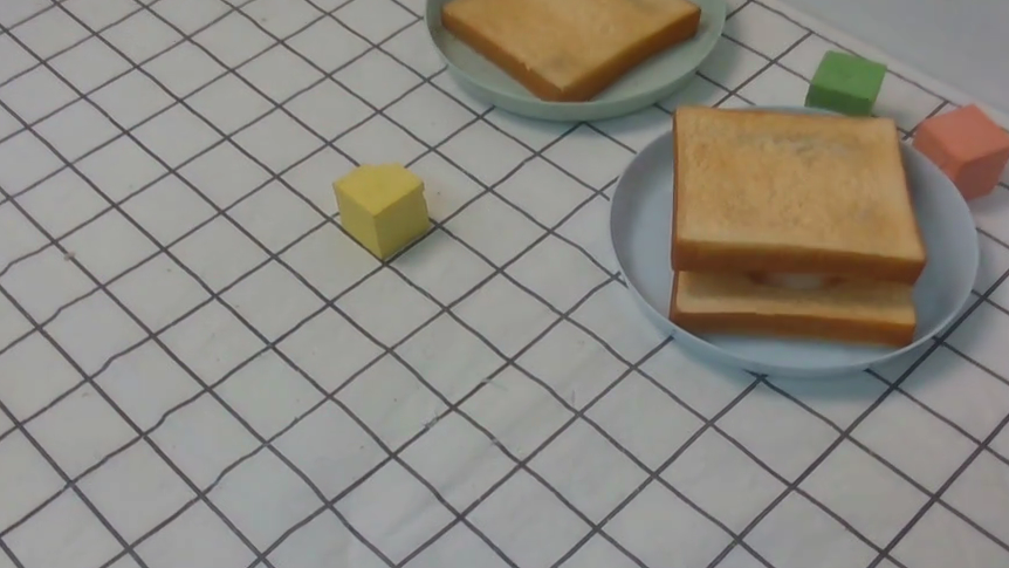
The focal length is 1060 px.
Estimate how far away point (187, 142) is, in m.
0.645
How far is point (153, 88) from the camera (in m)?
0.674
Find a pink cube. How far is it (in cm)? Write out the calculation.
Position in the image: (966, 142)
Endpoints: (937, 115), (1000, 177)
Apparent span = √((1000 - 937)² + (177 - 115)²) = 88 px
Physical span ≈ 4.7 cm
Distance from the camera = focal length × physical span / apparent span = 1060 × 4.7 / 88 = 56.6 cm
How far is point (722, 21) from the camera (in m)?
0.657
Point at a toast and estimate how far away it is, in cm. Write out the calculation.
Position in the image: (564, 36)
Endpoints: (464, 43), (679, 43)
Apparent span = 679 - 464 = 215 px
Physical span ≈ 13.4 cm
Distance from the camera = focal length × physical span / apparent span = 1060 × 13.4 / 215 = 66.1 cm
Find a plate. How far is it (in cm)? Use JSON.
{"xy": [664, 72], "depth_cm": 65.4}
